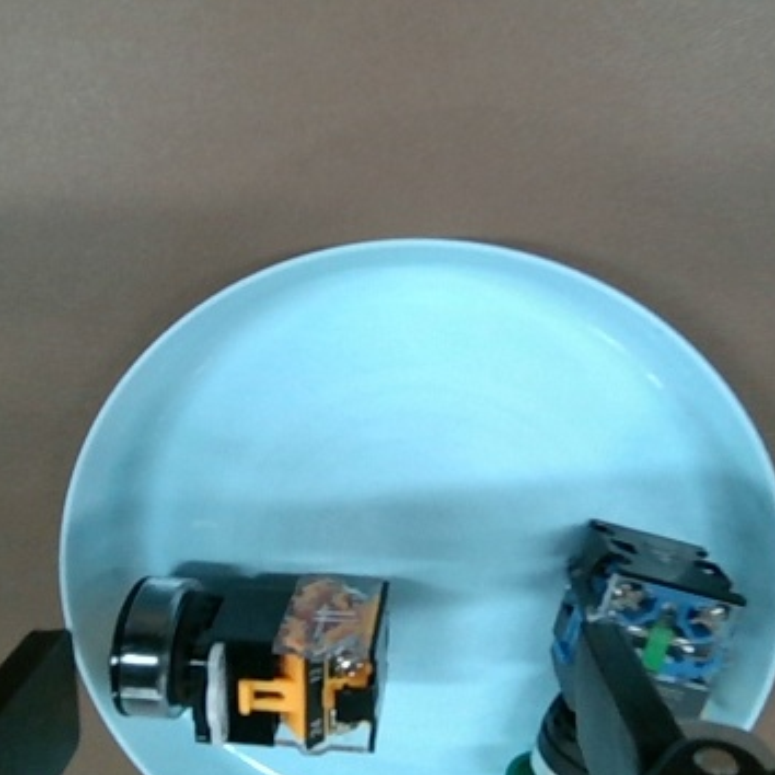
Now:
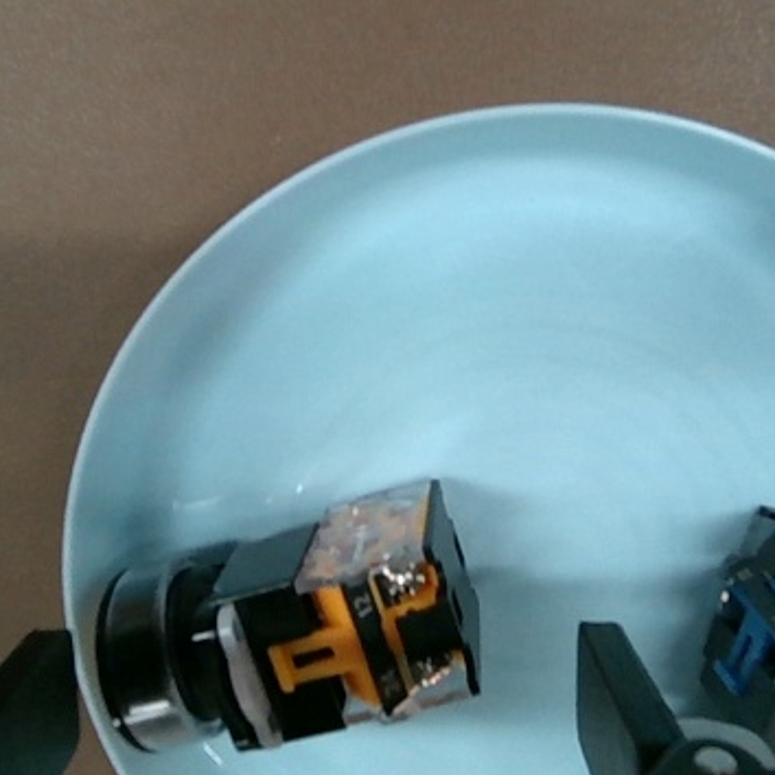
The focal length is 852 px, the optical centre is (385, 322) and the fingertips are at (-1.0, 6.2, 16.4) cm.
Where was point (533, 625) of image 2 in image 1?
[425, 613]
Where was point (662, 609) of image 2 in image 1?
[520, 597]
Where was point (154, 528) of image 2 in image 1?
[134, 527]
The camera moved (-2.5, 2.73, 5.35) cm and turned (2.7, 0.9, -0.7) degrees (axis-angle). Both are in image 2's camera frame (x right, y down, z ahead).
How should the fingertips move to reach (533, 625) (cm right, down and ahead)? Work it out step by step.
Match in image 1: (425, 613)
Lens distortion: small
Without the rotation = (425, 613) rotated by (-2.7, -0.9, 0.7) degrees = (408, 659)
Shift in x = 408 − 533 = -125 px
Pixels from centre = 408 − 385 = 23 px
Depth = (focal length × move right − pixels from centre × move ahead) ÷ shift = (852 × (-2.5) − 23 × 5.35) ÷ (-125) = (-2130 − 123.05) ÷ (-125) = -2253.05 ÷ (-125) = 18.0 cm
Right of the camera = (x − centre x) × depth ÷ focal length = (533 − 385) × 18.0 ÷ 852 = 3.1 cm
Down from the camera = (y − centre y) × depth ÷ focal length = (625 − 322) × 18.0 ÷ 852 = 6.4 cm
Offset = (right, down, depth) − fingertips = (3.1, 6.4, 18.0) − (-1.0, 6.2, 16.4) = (4.1, 0.2, 1.6) cm
Between the fingers? no
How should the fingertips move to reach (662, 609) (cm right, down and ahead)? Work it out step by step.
Match in image 1: (520, 597)
Lens distortion: small
Without the rotation = (520, 597) rotated by (-2.7, -0.9, 0.7) degrees = (505, 643)
Shift in x = 505 − 662 = -157 px
Pixels from centre = 505 − 385 = 120 px
Depth = (focal length × move right − pixels from centre × move ahead) ÷ shift = (852 × (-2.5) − 120 × 5.35) ÷ (-157) = (-2130 − 642) ÷ (-157) = -2772 ÷ (-157) = 17.7 cm
Right of the camera = (x − centre x) × depth ÷ focal length = (662 − 385) × 17.7 ÷ 852 = 5.8 cm
Down from the camera = (y − centre y) × depth ÷ focal length = (609 − 322) × 17.7 ÷ 852 = 6.0 cm
Offset = (right, down, depth) − fingertips = (5.8, 6.0, 17.7) − (-1.0, 6.2, 16.4) = (6.8, -0.2, 1.3) cm
Between the fingers? no
